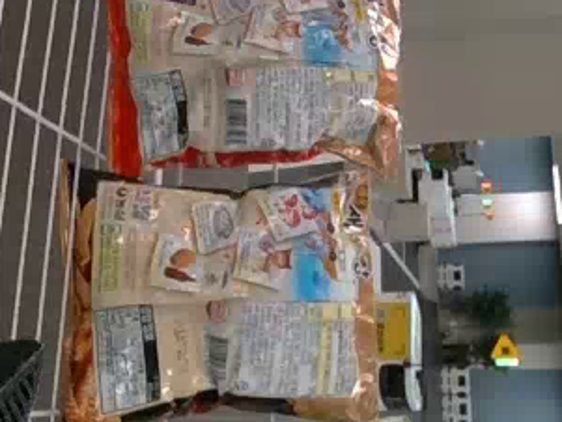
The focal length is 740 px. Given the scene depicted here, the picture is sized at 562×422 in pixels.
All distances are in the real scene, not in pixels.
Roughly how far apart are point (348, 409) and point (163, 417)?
11.6 centimetres

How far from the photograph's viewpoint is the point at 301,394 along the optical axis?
47.0 cm

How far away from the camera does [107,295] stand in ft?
1.44

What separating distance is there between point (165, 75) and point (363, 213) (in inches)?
6.53

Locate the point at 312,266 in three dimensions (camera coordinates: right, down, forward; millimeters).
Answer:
(21, 35, 473)

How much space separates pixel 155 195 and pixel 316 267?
11.3cm

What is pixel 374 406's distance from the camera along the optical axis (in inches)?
19.44

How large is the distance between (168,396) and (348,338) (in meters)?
0.12

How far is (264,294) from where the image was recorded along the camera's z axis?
457 mm

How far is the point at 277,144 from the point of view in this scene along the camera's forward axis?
510 mm

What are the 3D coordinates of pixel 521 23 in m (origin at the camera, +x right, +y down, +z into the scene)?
(0.534, -0.417, 1.576)

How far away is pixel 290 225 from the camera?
482 millimetres

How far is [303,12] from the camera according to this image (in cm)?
50.8

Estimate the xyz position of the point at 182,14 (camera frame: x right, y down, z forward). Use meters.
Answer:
(-0.068, -0.137, 0.507)

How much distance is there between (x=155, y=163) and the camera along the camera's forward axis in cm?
50.6

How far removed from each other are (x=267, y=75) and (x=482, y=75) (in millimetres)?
1485

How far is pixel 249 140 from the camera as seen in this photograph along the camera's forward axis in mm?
508
